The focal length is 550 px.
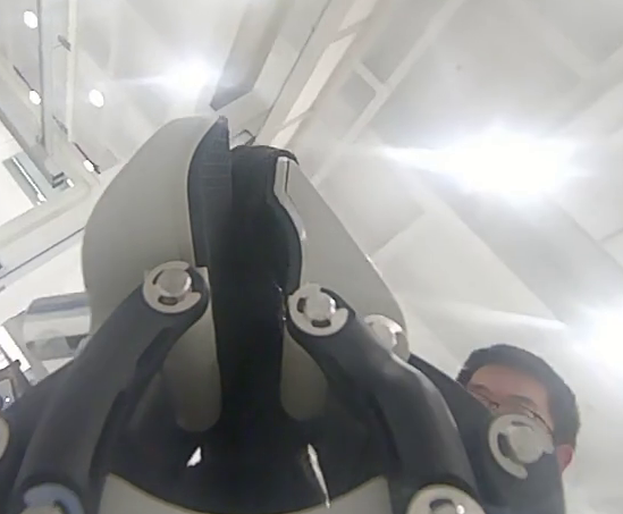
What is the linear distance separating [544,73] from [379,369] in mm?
6177

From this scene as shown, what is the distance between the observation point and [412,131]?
688.7cm

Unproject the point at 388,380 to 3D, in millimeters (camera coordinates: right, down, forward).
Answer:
(12, 19, 88)

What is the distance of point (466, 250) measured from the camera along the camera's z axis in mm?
7143

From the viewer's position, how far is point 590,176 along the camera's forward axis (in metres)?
5.881

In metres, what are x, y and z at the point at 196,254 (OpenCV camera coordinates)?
(-0.023, 0.000, 0.107)

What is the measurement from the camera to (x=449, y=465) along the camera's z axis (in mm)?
77

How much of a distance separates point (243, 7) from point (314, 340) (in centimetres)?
637.1

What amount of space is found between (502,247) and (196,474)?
7.117 metres

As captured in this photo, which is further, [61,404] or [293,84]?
[293,84]

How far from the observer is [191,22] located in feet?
19.605

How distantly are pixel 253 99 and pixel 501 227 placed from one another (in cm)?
361.0

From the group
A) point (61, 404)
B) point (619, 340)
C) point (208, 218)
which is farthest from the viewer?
point (619, 340)

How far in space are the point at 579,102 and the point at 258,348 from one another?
6.202m

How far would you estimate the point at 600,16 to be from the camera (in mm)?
4840

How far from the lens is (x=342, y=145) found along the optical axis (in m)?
7.478

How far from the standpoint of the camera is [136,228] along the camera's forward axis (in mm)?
108

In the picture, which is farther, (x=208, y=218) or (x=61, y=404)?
(x=208, y=218)

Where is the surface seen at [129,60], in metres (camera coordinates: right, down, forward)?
(-2.335, -2.516, 6.550)

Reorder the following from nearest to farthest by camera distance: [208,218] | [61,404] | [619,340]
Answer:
1. [61,404]
2. [208,218]
3. [619,340]

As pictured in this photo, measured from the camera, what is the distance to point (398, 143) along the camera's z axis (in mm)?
7088

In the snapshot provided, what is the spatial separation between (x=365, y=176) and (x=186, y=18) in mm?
3197

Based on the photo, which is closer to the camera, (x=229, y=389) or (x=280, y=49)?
(x=229, y=389)
